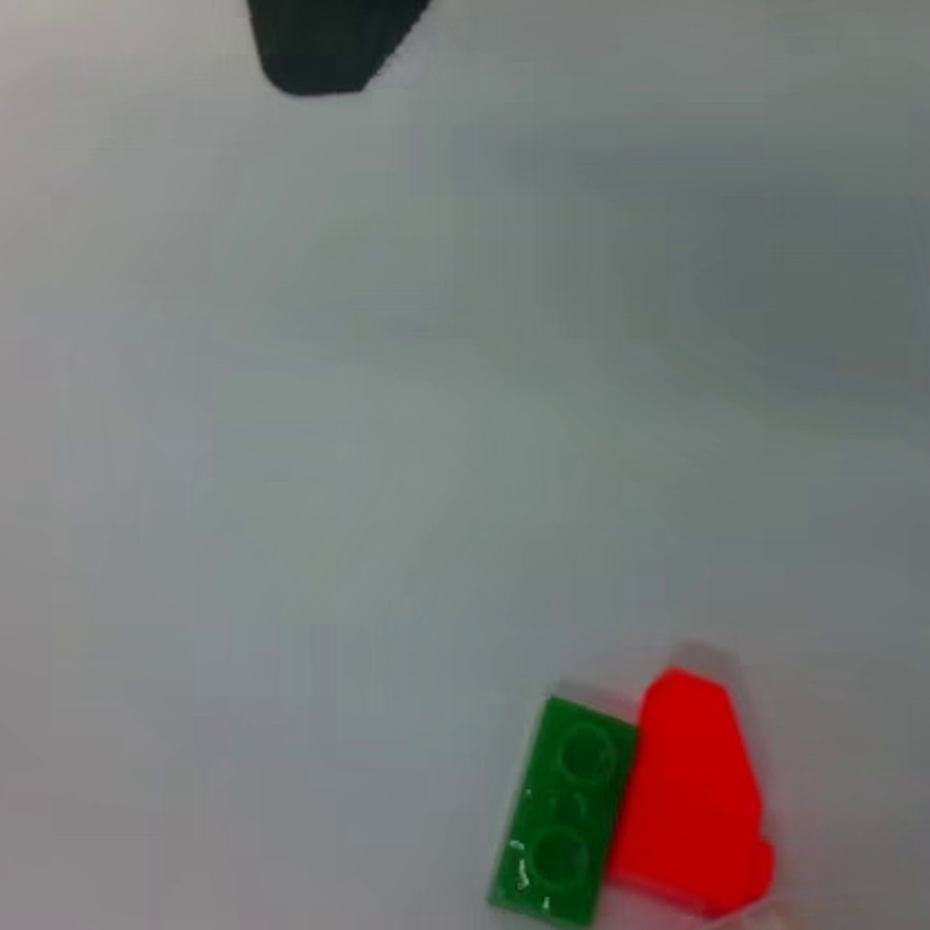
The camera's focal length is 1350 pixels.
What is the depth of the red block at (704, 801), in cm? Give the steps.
Actual size ≈ 3.1 cm
Opposite edges: (684, 903), (727, 694)
Size in the image = √((727 − 684)² + (903 − 694)²) = 213 px
Distance = focal length × actual size ÷ size in the image = 1350 × 3.1 ÷ 213 = 19.6 cm
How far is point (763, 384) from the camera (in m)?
0.24
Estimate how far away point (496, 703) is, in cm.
21.7
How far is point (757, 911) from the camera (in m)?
0.20
